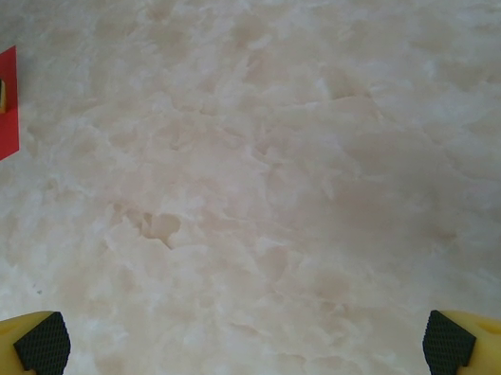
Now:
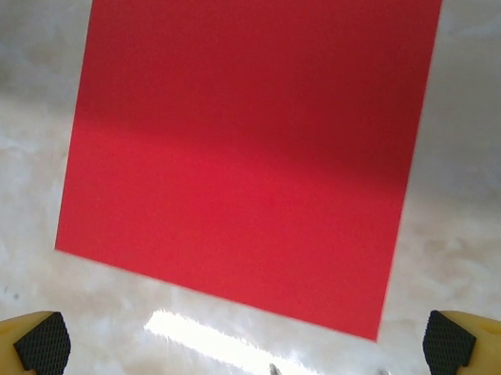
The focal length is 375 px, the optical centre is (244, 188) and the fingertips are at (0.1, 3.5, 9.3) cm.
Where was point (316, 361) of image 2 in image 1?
out of view
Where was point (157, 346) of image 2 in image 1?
[126, 348]
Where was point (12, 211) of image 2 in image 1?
[61, 232]
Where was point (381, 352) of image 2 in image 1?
out of view
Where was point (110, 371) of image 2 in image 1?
[84, 362]
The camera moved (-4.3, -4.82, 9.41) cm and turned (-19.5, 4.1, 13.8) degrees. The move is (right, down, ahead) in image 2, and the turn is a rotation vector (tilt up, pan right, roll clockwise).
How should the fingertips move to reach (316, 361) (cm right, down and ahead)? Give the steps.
In image 1: out of view, so can't triangulate
Estimated depth ~ 18.8 cm
Right of the camera = (x - centre x) * depth / focal length = (316 - 244) * 18.8 / 375 = 3.6 cm
Down from the camera = (y - centre y) * depth / focal length = (361 - 188) * 18.8 / 375 = 8.7 cm
Offset = (right, down, depth) - fingertips = (3.6, 8.7, 18.8) - (0.1, 3.5, 9.3) = (3.5, 5.2, 9.5) cm
Would closing now pinch that exact spot? no
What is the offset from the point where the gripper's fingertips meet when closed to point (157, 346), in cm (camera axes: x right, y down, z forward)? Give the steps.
In image 1: (126, 348)
Lens distortion: small
Without the rotation = (126, 348) rotated by (19.5, -4.1, -13.8) degrees = (132, 239)
Shift in y = 239 - 346 = -107 px
Pixels from centre = 239 - 188 = 51 px
Depth = (focal length * move down - pixels from centre * move ahead) / shift = (375 * (-4.82) - 51 * 9.41) / (-107) = (-1807.5 - 479.91) / (-107) = -2287.41 / (-107) = 21.4 cm
Right of the camera ~ -5.1 cm
Down from the camera ~ 9.1 cm
Offset = (right, down, depth) - fingertips = (-5.1, 9.1, 21.4) - (0.1, 3.5, 9.3) = (-5.2, 5.6, 12.1) cm
Would closing now pinch that exact spot? no
